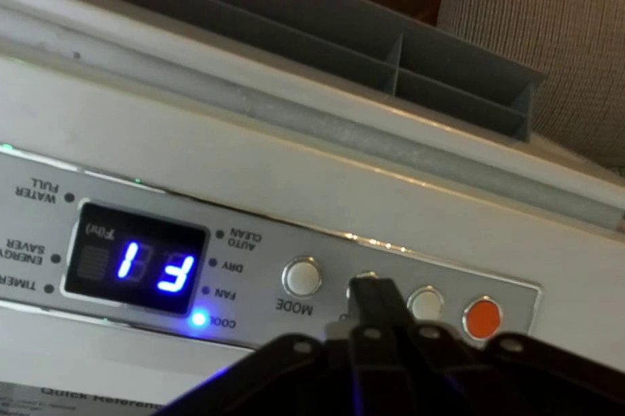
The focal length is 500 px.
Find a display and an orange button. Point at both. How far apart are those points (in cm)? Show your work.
Display: pixel (137, 251), depth ≈ 16.7 cm
Orange button: pixel (483, 313), depth ≈ 20.2 cm
Gap across the image ≈ 13.2 cm
Depth gap = 20.2 - 16.7 = 3.5 cm
Total distance = √(gap across the image² + depth gap²) = √(13.2² + 3.5²) = 13.7 cm
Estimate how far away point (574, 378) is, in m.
0.107
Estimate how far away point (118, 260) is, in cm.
16.6
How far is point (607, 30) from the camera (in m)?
0.521
